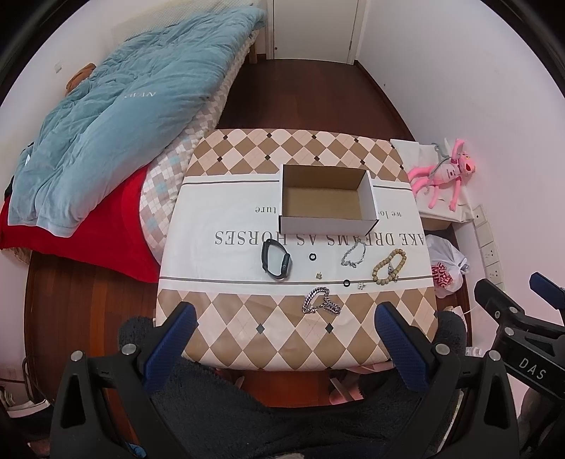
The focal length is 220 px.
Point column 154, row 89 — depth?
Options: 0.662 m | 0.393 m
0.393 m
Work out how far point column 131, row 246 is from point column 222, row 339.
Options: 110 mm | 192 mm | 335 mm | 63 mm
335 mm
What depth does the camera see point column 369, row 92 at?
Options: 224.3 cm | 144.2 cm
144.2 cm
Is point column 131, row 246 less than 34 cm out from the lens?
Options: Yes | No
No
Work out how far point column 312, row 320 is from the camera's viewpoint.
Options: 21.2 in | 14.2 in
14.2 in
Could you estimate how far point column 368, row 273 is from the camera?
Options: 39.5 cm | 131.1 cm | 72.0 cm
39.5 cm
